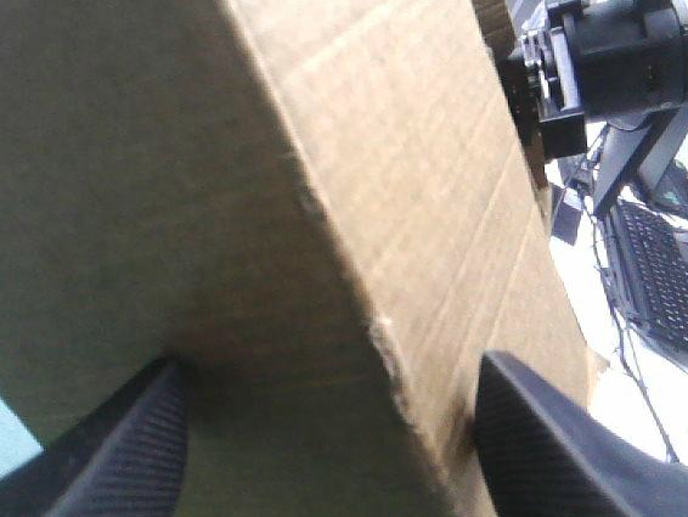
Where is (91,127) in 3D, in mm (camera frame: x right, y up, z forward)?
(-41, 21, 95)

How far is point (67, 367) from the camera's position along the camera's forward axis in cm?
12.7

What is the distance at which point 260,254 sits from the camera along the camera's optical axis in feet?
0.32

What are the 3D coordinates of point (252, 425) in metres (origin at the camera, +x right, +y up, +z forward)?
(-0.018, -0.032, 0.118)

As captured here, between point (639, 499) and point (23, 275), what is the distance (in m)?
0.11

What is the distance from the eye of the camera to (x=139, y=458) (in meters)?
0.09

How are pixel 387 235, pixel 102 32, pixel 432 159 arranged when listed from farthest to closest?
1. pixel 432 159
2. pixel 387 235
3. pixel 102 32

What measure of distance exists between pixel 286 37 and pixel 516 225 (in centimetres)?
12.8

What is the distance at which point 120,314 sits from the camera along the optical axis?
0.374ft

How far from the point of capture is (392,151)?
119 mm

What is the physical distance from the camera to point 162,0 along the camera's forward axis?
0.268 ft

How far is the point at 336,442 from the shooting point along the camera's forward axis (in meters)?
0.11

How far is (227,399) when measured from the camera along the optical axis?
116mm

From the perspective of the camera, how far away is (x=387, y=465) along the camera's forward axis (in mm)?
111

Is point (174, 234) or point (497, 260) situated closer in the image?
point (174, 234)

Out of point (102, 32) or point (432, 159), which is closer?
point (102, 32)

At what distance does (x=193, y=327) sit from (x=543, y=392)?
0.201 ft

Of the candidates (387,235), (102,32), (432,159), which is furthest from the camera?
(432,159)

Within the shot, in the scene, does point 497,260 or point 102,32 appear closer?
point 102,32

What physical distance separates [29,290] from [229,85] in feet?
0.21

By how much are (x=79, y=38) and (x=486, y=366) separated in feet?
0.29

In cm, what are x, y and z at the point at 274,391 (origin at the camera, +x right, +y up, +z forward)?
(-1.3, -2.4, 11.1)

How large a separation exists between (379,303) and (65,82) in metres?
0.06
